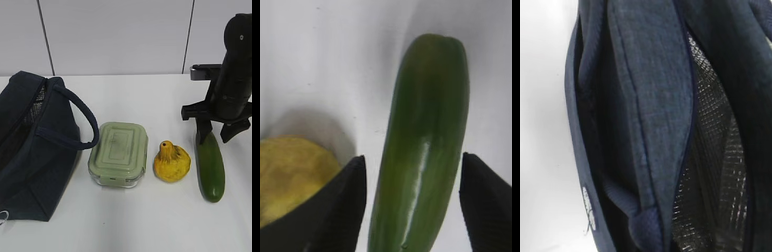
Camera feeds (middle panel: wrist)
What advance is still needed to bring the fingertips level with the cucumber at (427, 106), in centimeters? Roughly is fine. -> 3 cm along the approach axis.
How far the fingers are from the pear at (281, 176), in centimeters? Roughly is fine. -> About 7 cm from the pear at (281, 176).
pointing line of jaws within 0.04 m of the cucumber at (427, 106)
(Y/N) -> Y
